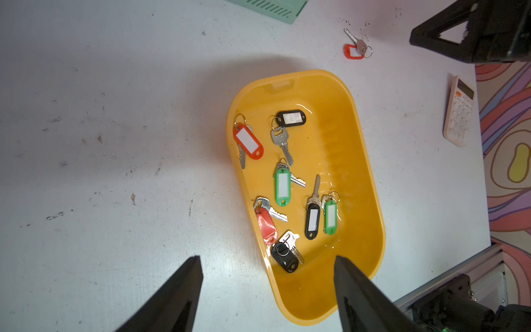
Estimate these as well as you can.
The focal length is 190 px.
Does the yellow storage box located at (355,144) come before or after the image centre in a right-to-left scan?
before
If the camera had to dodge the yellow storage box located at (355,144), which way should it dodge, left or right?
left
